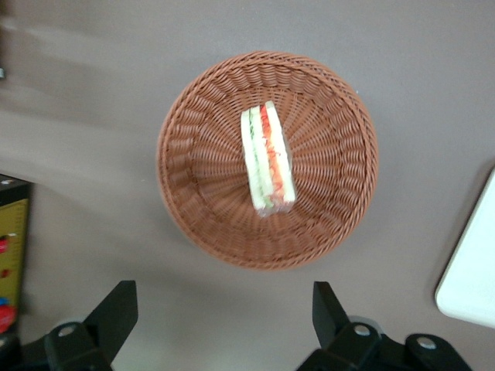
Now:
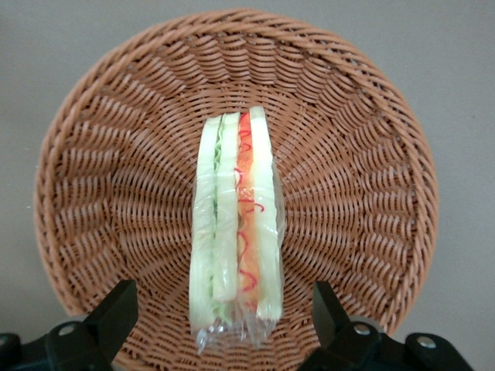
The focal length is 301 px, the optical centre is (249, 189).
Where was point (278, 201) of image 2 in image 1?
[288, 151]
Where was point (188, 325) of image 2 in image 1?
[246, 235]
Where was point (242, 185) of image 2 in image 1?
[268, 144]
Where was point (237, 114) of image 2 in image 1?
[258, 107]
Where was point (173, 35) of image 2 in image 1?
[220, 72]
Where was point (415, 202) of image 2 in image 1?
[363, 141]
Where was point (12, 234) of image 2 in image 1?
[136, 197]
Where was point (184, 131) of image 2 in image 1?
[228, 121]
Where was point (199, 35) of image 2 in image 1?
[233, 69]
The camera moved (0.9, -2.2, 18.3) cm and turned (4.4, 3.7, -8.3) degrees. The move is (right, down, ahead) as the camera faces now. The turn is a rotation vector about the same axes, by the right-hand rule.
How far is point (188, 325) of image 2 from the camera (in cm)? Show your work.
Same point in image 1: (246, 235)
Lens distortion: small
Corrected for the turn = (246, 235) rotated by (-4.4, -3.7, 8.3) degrees = (218, 257)
Shift in y = 257 - 325 = -68 px
Pixels from centre = 257 - 189 = 68 px
Depth = (focal length · move down - pixels from centre · move ahead) / shift = (301 · (-2.2) - 68 · 18.3) / (-68) = (-662.2 - 1244.4) / (-68) = -1906.6 / (-68) = 28.0 cm
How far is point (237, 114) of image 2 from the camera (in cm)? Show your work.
Same point in image 1: (258, 107)
Lens distortion: small
Corrected for the turn = (258, 107) rotated by (-4.4, -3.7, 8.3) degrees = (249, 132)
Shift in y = 132 - 114 = 18 px
Pixels from centre = 132 - 189 = -57 px
Depth = (focal length · move down - pixels from centre · move ahead) / shift = (301 · (-2.2) - (-57) · 18.3) / 18 = (-662.2 - (-1043.1)) / 18 = 380.9 / 18 = 21.2 cm
